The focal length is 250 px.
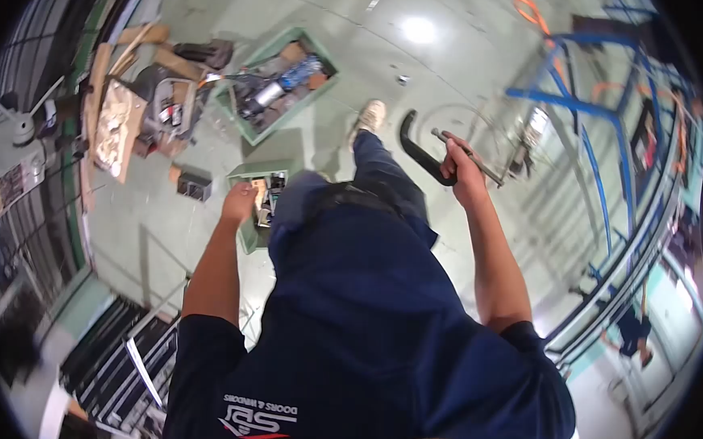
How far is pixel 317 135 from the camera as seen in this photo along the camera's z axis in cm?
120.5

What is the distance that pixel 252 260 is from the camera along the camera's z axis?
166.0 cm

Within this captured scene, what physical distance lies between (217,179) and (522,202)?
6.578 feet

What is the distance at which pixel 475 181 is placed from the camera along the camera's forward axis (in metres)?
0.41

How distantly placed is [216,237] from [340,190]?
0.884ft

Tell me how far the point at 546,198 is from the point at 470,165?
1704 mm

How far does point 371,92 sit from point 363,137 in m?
0.33

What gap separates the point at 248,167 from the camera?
1.25 metres

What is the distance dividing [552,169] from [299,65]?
5.817 feet

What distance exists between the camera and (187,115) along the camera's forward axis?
868 millimetres

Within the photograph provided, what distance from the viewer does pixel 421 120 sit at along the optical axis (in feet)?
3.92

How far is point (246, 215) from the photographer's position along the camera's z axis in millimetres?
523

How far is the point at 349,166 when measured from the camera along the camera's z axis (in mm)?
1253

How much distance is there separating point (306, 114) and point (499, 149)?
1148mm

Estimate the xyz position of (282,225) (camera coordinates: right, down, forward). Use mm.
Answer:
(-156, 14, 548)

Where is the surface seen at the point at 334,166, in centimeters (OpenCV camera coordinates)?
(-8.9, -27.9, 128.3)

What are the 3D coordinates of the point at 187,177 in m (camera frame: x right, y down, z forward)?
(-0.976, -0.252, 1.231)

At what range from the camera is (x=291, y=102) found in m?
1.05
